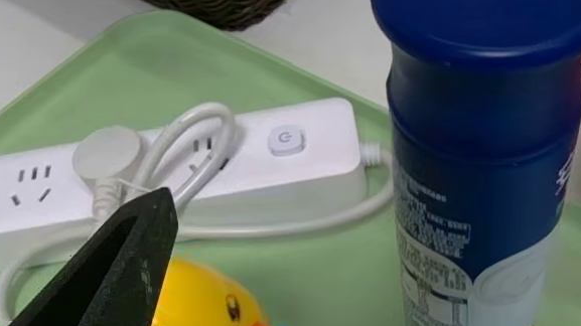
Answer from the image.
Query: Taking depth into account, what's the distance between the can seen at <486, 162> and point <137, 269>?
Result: 3.1 in
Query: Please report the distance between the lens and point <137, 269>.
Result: 4.0 in
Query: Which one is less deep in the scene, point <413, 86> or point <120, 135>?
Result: point <413, 86>
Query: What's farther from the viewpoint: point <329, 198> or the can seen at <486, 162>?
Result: point <329, 198>
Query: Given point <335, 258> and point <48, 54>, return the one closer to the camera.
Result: point <335, 258>
